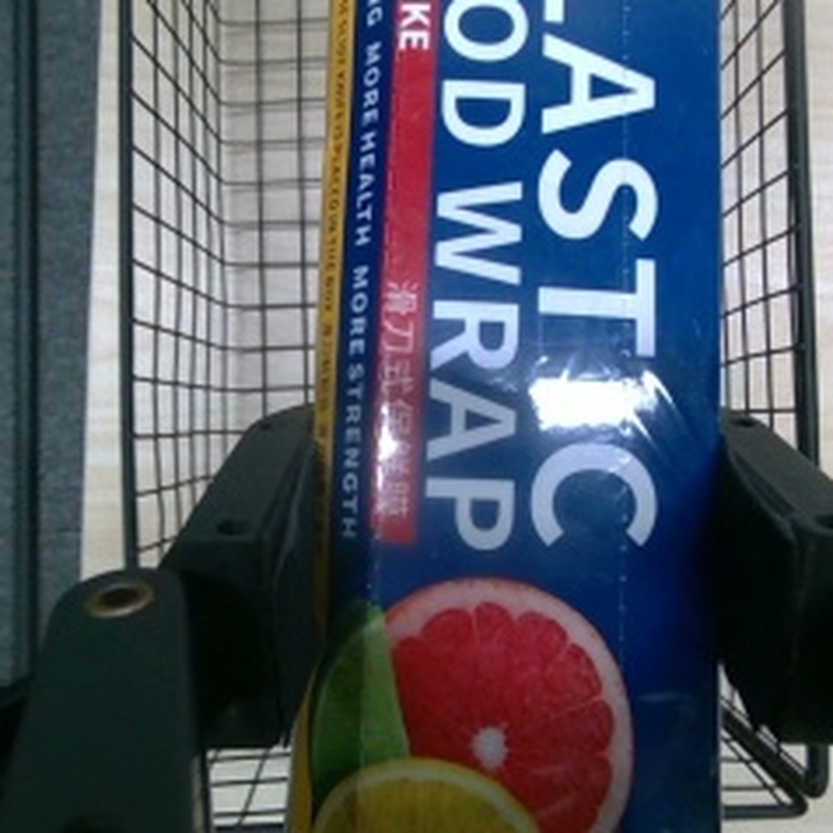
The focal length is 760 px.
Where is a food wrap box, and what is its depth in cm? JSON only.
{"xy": [512, 712], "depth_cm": 8.0}
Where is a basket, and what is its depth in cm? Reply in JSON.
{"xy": [222, 61], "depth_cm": 24.4}
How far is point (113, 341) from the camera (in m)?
0.246
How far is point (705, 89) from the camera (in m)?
0.091
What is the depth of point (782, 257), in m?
0.244
